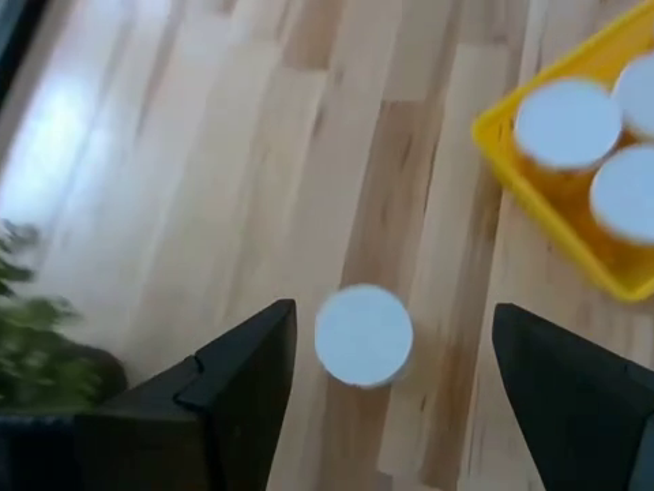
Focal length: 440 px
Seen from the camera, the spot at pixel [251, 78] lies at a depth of 33.3 cm.
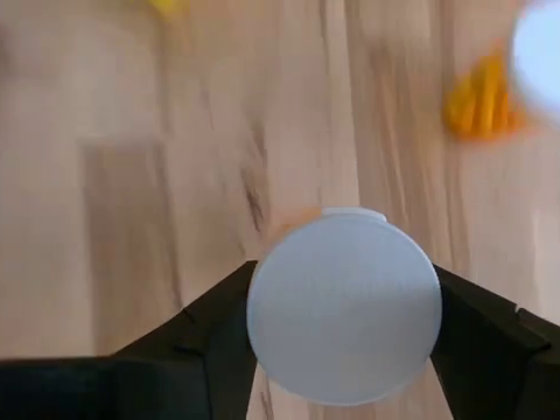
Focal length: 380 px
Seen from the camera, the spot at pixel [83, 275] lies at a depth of 18.5 cm.
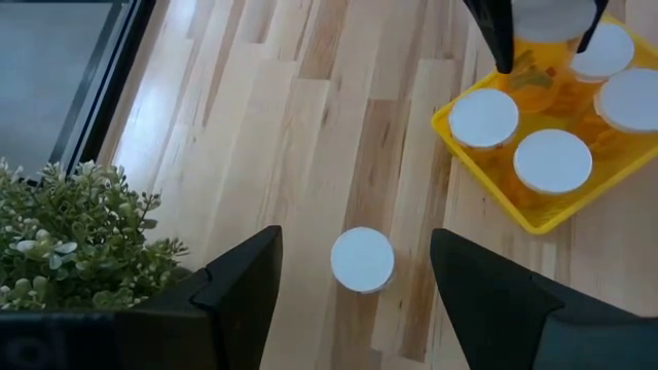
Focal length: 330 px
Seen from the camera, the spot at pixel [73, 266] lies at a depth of 16.9 cm.
